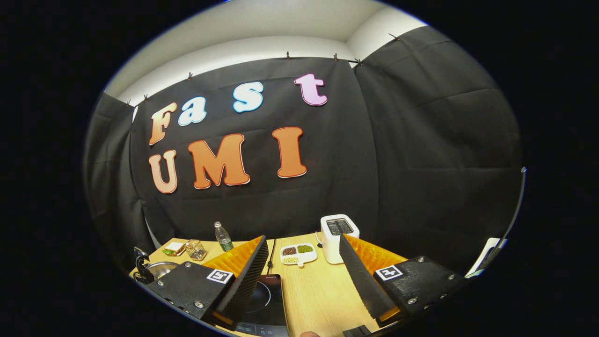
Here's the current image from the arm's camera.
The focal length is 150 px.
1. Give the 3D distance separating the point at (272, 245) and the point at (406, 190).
Approximately 81.2cm.
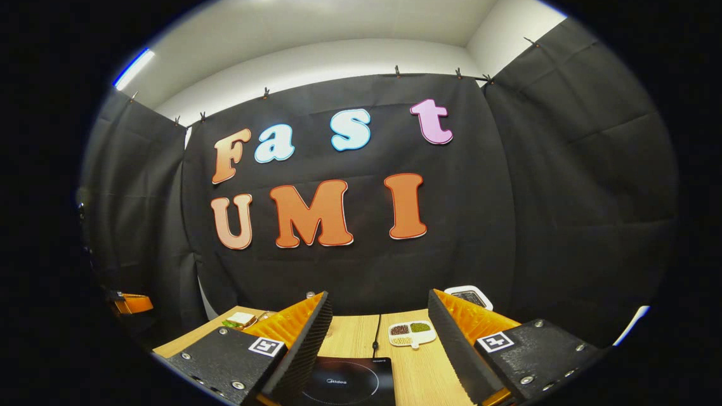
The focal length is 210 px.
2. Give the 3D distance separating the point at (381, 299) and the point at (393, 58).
Approximately 167.1cm.
